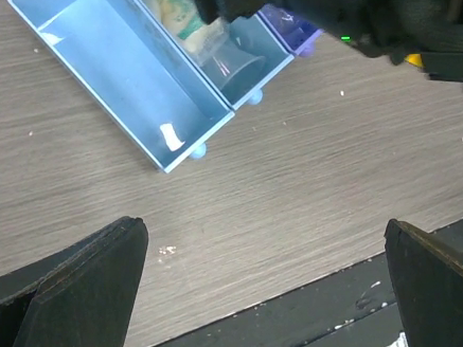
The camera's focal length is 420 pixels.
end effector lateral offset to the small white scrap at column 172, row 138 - Left: 9 cm
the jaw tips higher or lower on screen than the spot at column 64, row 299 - Higher
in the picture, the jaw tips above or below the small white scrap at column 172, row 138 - Below
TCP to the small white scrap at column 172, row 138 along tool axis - 20 cm
